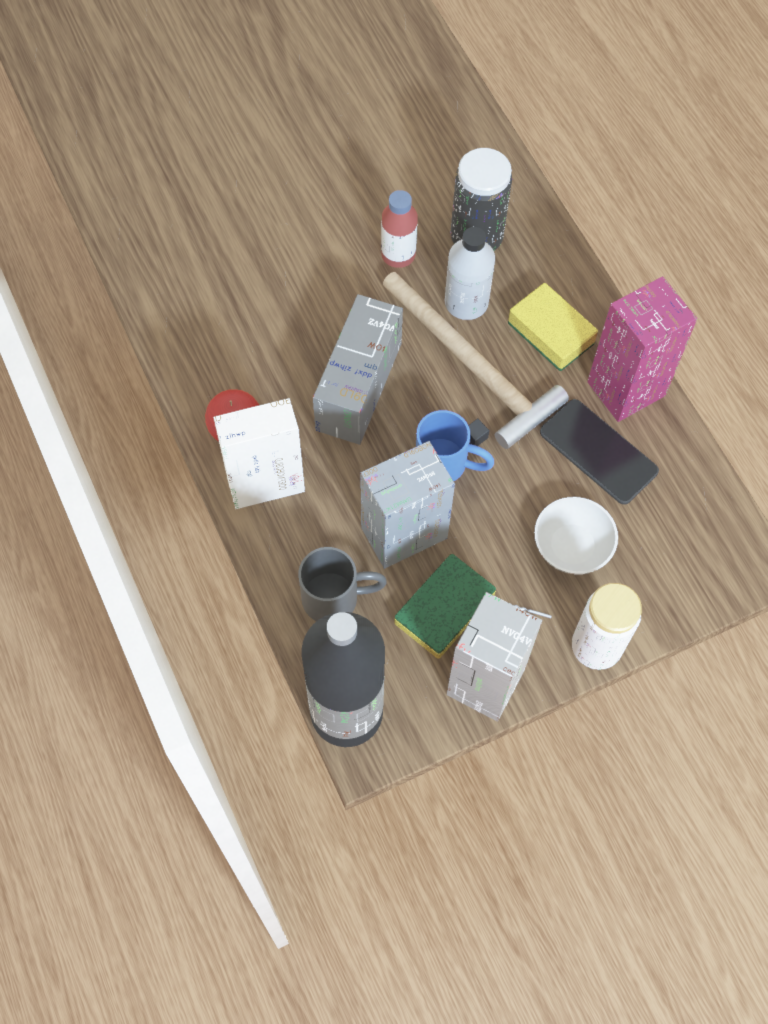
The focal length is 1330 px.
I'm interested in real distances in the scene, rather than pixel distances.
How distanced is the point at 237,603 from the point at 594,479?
1022 millimetres

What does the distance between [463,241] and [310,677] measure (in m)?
0.642

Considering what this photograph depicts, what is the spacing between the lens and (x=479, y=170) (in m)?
1.755

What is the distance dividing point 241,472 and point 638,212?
1634 millimetres

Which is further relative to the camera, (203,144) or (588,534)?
(203,144)

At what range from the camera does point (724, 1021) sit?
2257 millimetres

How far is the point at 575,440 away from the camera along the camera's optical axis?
175.1cm

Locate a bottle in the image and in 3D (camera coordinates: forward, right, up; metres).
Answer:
[469, 275], at (1.739, 0.112, 0.310)

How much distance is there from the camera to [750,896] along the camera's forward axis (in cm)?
234.2

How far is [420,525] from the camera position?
5.289 feet

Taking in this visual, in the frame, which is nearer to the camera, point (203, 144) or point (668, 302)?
point (668, 302)

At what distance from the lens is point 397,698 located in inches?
63.50

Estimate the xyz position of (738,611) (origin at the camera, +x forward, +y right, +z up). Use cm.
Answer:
(166.3, 44.5, -12.5)

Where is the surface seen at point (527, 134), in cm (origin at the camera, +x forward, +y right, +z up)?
(303.1, 32.8, 86.3)

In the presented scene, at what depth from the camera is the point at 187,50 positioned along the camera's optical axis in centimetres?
202.8

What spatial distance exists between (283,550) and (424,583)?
18.8 centimetres

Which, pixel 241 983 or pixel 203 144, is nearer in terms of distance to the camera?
pixel 203 144

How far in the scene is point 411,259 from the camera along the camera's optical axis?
73.43 inches

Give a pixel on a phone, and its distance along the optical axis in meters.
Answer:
[599, 451], 1.744 meters
